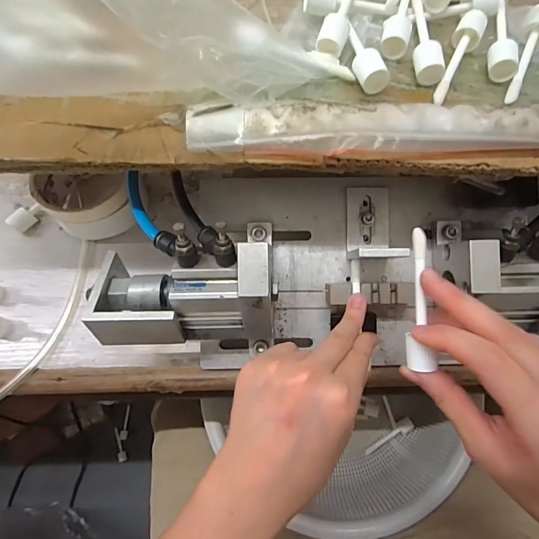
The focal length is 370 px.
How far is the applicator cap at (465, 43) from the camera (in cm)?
25.0
